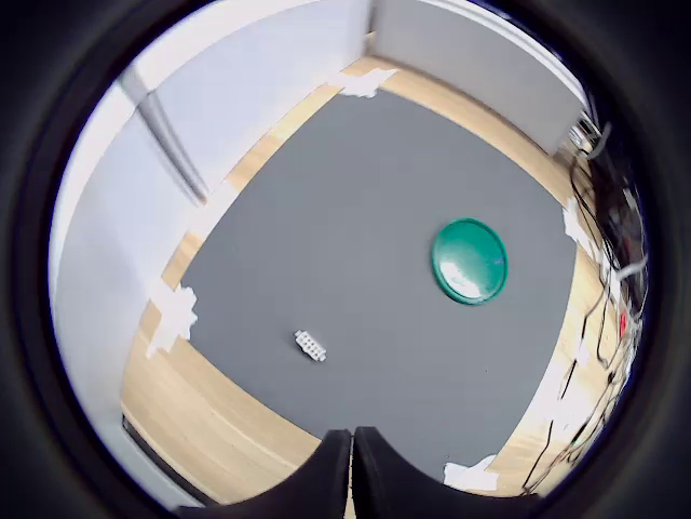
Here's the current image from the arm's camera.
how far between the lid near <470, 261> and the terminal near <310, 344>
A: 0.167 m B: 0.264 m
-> A
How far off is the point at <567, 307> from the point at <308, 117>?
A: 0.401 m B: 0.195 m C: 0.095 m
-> A
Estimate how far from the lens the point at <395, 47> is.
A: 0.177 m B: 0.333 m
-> B
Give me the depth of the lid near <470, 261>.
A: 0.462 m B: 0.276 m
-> B
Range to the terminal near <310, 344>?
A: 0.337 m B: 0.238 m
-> B
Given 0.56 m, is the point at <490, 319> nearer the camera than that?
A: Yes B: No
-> A
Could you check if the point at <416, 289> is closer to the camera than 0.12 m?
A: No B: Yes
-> A
